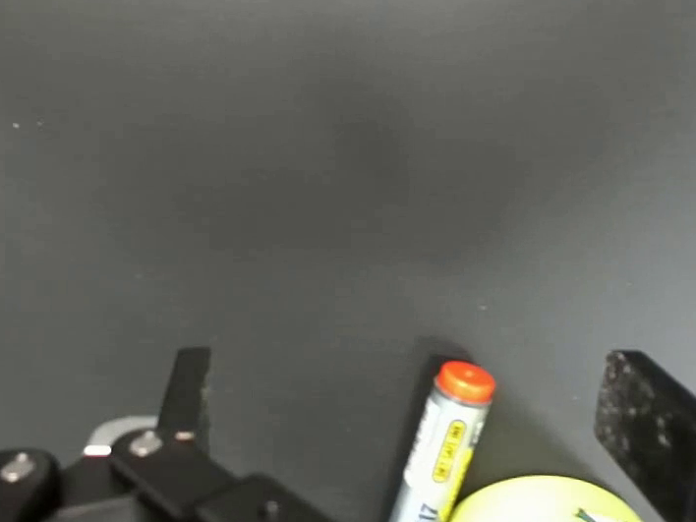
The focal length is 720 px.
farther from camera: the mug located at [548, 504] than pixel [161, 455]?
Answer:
Yes
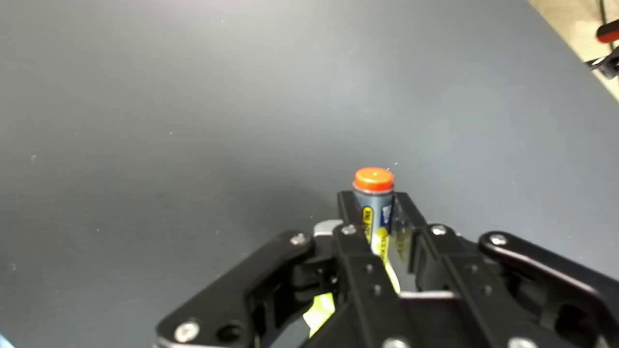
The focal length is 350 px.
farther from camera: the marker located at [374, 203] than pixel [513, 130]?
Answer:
No
